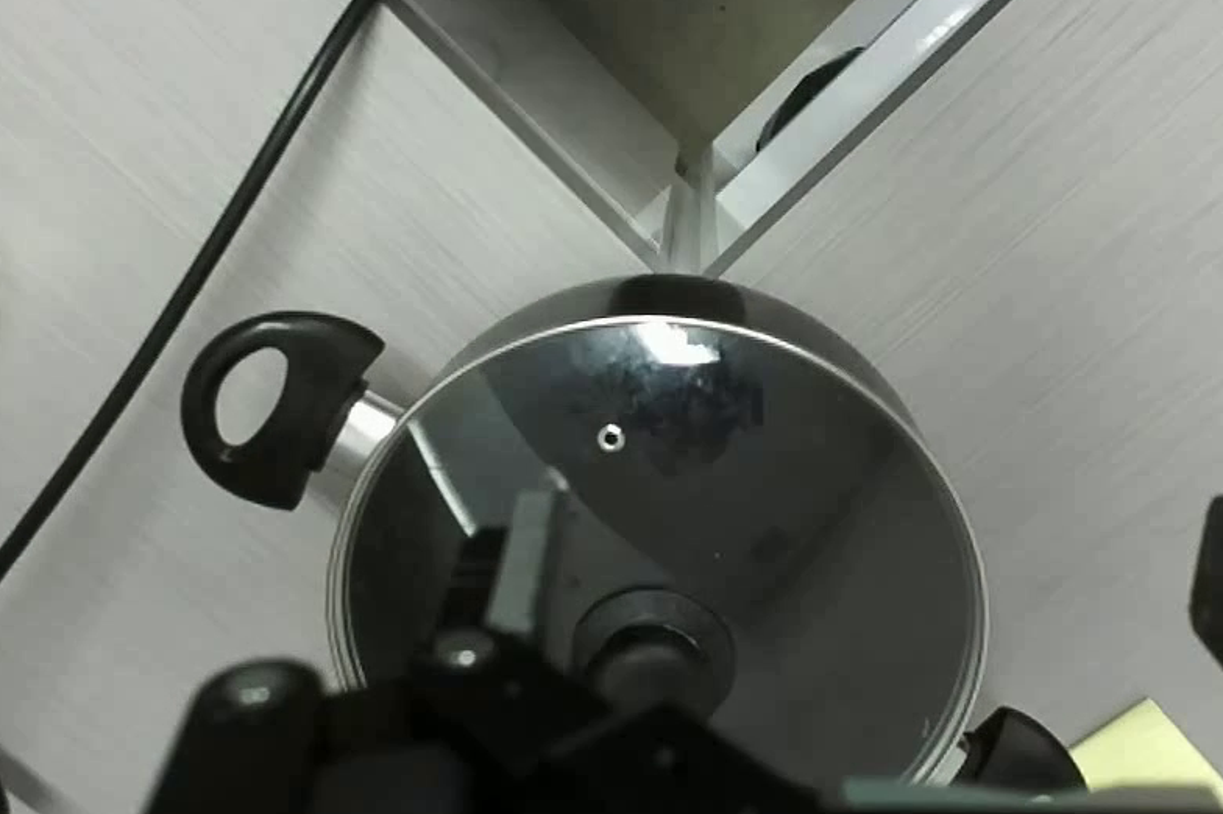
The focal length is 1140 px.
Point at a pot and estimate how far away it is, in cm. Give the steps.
Location: (659, 426)
Endpoints: (181, 409), (980, 578)
Span in the image = √((980 − 181)² + (578 − 409)²) = 817 px
Real span ≈ 29.4 cm
Depth = focal length × real span / span in the image = 1140 × 29.4 / 817 = 41.0 cm
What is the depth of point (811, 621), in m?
0.414
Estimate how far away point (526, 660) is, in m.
0.114
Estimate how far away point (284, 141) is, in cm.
47.9
